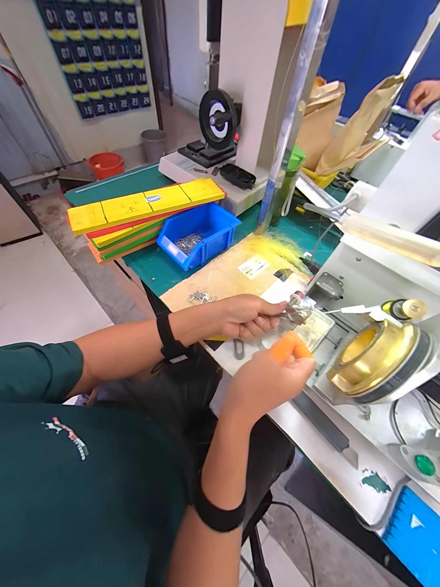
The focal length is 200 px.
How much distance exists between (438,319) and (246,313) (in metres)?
0.242

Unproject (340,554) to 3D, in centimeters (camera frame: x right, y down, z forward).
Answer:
(45.2, 97.4, 76.1)

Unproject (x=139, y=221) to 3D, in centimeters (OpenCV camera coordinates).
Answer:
(-18.8, -16.8, 47.5)

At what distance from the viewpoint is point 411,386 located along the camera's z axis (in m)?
0.216

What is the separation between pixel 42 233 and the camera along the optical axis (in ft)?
5.608

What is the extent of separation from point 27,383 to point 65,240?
1.900 m

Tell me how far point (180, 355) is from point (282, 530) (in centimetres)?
95.0

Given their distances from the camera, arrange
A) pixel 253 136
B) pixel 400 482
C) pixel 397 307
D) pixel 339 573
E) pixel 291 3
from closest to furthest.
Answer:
pixel 397 307
pixel 400 482
pixel 291 3
pixel 253 136
pixel 339 573

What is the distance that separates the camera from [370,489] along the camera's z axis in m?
0.310

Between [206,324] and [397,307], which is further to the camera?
[206,324]

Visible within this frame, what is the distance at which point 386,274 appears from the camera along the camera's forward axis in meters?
0.337

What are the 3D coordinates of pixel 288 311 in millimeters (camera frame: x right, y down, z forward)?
(111, 29, 333)

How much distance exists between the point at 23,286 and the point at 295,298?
1872 millimetres

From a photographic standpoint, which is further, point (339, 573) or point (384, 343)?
point (339, 573)

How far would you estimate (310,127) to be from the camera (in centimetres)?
57.9

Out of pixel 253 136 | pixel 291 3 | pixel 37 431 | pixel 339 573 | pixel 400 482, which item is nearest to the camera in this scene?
pixel 37 431

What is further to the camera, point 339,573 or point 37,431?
point 339,573

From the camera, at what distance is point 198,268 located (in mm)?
526

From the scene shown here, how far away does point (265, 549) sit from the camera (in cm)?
79.1

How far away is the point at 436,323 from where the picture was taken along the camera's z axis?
247mm

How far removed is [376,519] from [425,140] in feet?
1.585

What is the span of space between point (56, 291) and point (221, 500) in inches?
68.52

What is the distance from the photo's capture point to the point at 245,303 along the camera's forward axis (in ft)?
1.108
